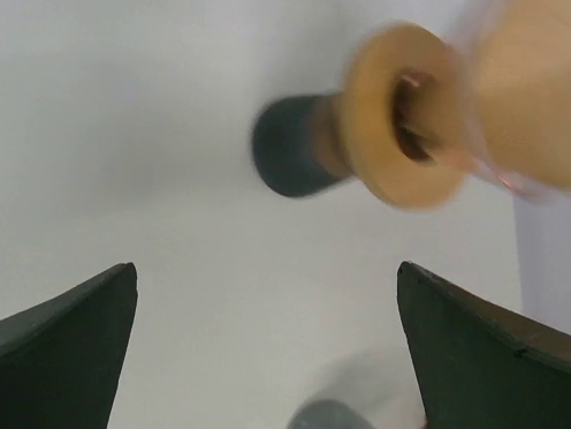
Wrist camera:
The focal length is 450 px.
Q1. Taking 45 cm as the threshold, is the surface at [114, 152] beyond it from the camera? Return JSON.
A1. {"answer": false}

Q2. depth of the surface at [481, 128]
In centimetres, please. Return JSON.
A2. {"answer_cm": 22.0}

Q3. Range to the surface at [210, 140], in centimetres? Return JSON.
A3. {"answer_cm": 36.5}

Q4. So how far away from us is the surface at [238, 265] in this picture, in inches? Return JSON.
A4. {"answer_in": 14.8}

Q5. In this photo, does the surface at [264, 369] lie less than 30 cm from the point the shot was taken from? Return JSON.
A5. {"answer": false}

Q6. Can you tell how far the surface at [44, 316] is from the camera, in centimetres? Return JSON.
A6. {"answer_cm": 9.4}

